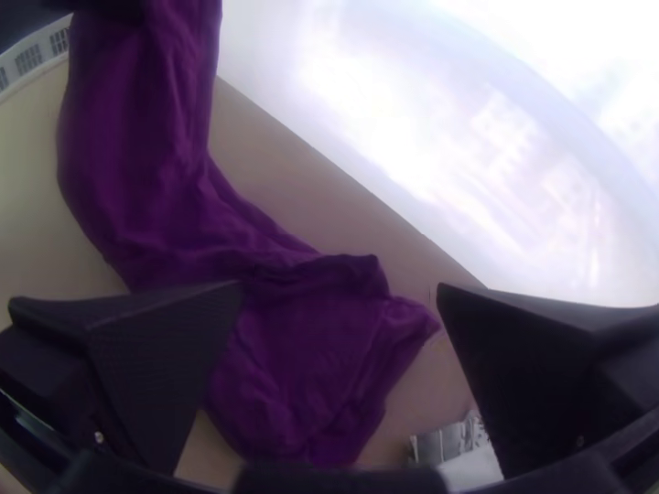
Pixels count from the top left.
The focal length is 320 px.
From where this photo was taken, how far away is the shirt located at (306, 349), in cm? Roughly 26.9 cm
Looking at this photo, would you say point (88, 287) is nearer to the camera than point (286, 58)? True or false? True
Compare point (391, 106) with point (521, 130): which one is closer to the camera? Point (521, 130)
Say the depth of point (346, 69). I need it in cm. Roughly 58.0 cm
